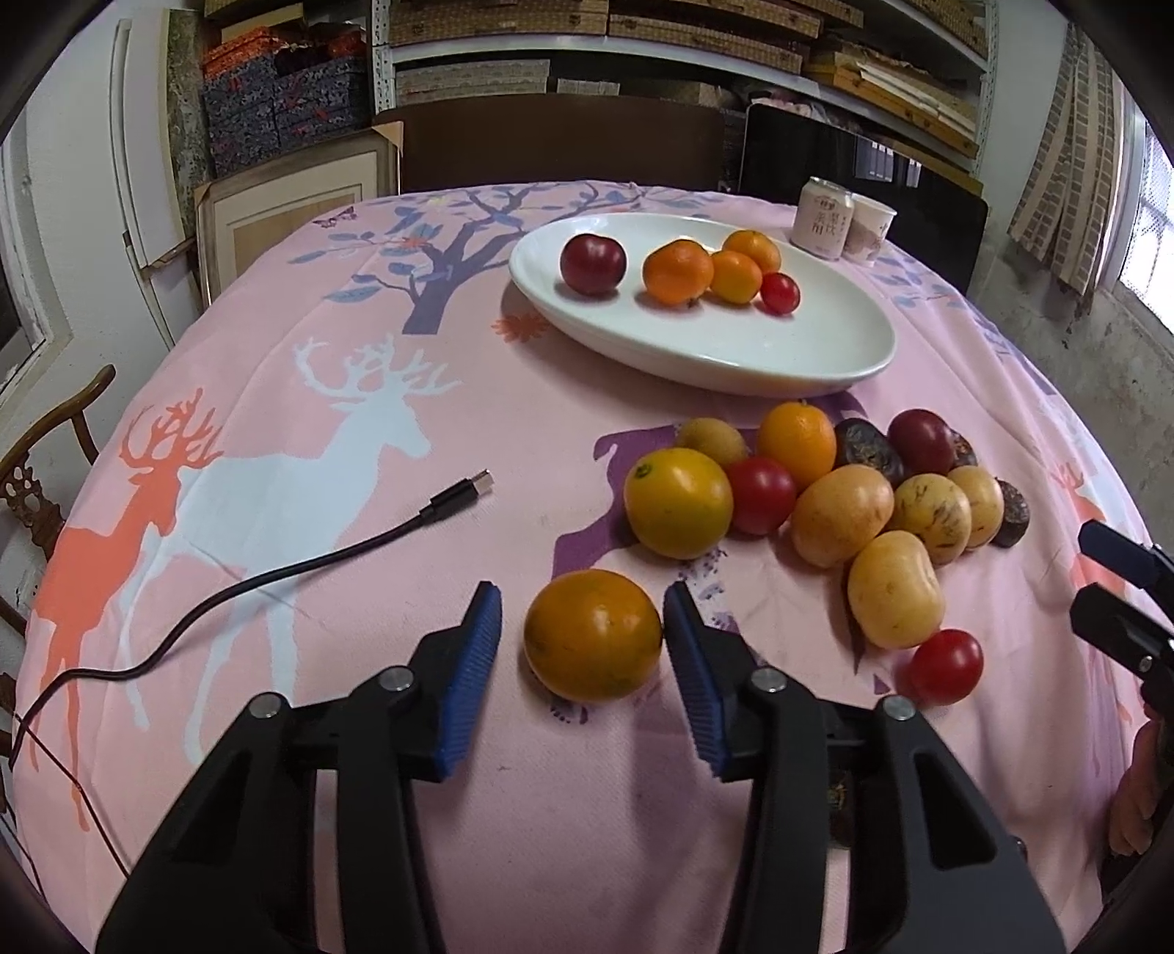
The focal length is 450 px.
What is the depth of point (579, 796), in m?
0.104
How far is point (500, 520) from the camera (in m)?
0.166
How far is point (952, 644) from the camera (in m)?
0.108
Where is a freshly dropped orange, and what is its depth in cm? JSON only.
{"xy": [593, 627], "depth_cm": 10.7}
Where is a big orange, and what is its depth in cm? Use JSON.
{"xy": [797, 435], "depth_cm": 16.1}
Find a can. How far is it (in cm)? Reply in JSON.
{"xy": [825, 203], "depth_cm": 37.1}
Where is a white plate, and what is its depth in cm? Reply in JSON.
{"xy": [837, 339], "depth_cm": 25.8}
